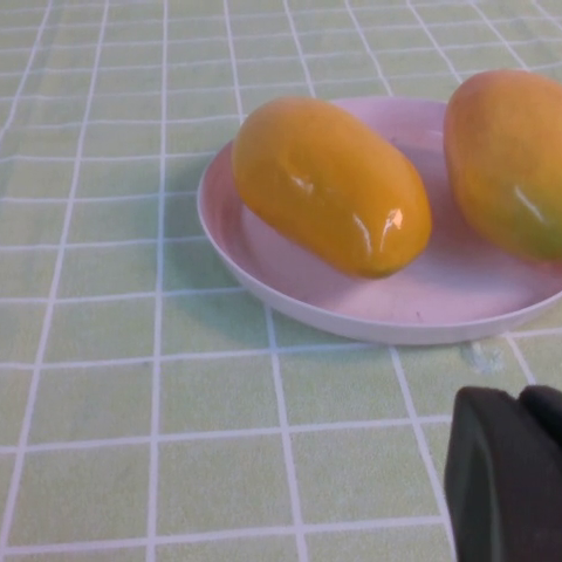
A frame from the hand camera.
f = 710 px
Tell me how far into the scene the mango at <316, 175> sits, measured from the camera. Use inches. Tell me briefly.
The camera is 11.9 inches from the mango at <316, 175>.
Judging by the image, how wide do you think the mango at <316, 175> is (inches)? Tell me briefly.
Something like 2.4 inches.
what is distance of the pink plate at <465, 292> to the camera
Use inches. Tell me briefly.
It's roughly 12.4 inches from the lens.
